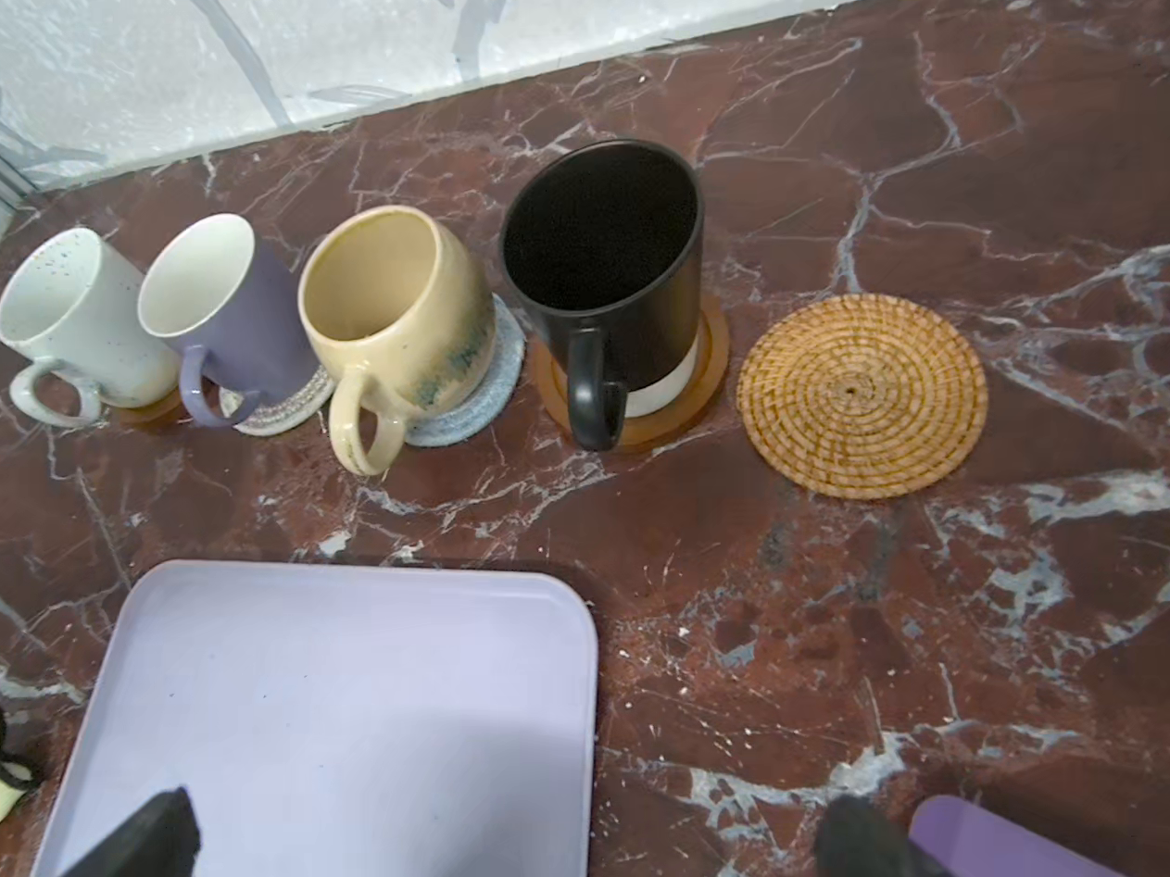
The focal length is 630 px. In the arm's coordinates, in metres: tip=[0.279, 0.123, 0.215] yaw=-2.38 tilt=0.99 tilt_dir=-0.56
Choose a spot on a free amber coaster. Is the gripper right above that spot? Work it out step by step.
Free amber coaster: at (862, 393)
Where the gripper would land: (663, 815)
Error right in the image ≈ 0.118 m
Error up in the image ≈ 0.170 m
Image right, in the arm's axes = (cos(yaw), sin(yaw)) = (cos(-2.38), sin(-2.38)) = (-0.724, -0.690)
Image up, in the arm's axes = (-sin(yaw), cos(yaw)) = (0.690, -0.724)
Move = error right × image right + error up × image up = 0.118 × (-0.724, -0.690) + 0.170 × (0.690, -0.724) = (0.032, -0.205) m
New position = tip + move = (0.279, 0.123) + (0.032, -0.205) = (0.311, -0.082) m
Distance to move = √(0.032² + (-0.205)²) = 0.207 m
Lined up (within 0.02 m)? 0.207 ≥ 0.02, so no
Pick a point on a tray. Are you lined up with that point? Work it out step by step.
Tray: at (362, 712)
Where the gripper would land: (663, 815)
Error right in the image ≈ -0.149 m
Error up in the image ≈ 0.047 m
Image right, in the arm's axes = (cos(yaw), sin(yaw)) = (cos(-2.38), sin(-2.38)) = (-0.724, -0.690)
Image up, in the arm's axes = (-sin(yaw), cos(yaw)) = (0.690, -0.724)
Move = error right × image right + error up × image up = -0.149 × (-0.724, -0.690) + 0.047 × (0.690, -0.724) = (0.140, 0.069) m
New position = tip + move = (0.279, 0.123) + (0.140, 0.069) = (0.419, 0.192) m
Distance to move = √(0.140² + 0.069²) = 0.156 m
Lined up (within 0.02 m)? 0.156 ≥ 0.02, so no
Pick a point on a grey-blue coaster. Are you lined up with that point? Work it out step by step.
Grey-blue coaster: at (442, 431)
Where the gripper would land: (663, 815)
Error right in the image ≈ -0.106 m
Error up in the image ≈ 0.195 m
Image right, in the arm's axes = (cos(yaw), sin(yaw)) = (cos(-2.38), sin(-2.38)) = (-0.724, -0.690)
Image up, in the arm's axes = (-sin(yaw), cos(yaw)) = (0.690, -0.724)
Move = error right × image right + error up × image up = -0.106 × (-0.724, -0.690) + 0.195 × (0.690, -0.724) = (0.211, -0.068) m
New position = tip + move = (0.279, 0.123) + (0.211, -0.068) = (0.490, 0.055) m
Distance to move = √(0.211² + (-0.068)²) = 0.222 m
Lined up (within 0.02 m)? 0.222 ≥ 0.02, so no
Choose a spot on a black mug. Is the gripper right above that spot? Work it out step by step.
Black mug: at (603, 231)
Where the gripper would land: (663, 815)
Error right in the image ≈ 0.011 m (measured in the arm's xy plane; from this camera angle, the point appears left of the landing spot)
Error up in the image ≈ 0.241 m
Image right, in the arm's axes = (cos(yaw), sin(yaw)) = (cos(-2.38), sin(-2.38)) = (-0.724, -0.690)
Image up, in the arm's axes = (-sin(yaw), cos(yaw)) = (0.690, -0.724)
Move = error right × image right + error up × image up = 0.011 × (-0.724, -0.690) + 0.241 × (0.690, -0.724) = (0.158, -0.182) m
New position = tip + move = (0.279, 0.123) + (0.158, -0.182) = (0.437, -0.059) m
Distance to move = √(0.158² + (-0.182)²) = 0.241 m
Lined up (within 0.02 m)? 0.241 ≥ 0.02, so no
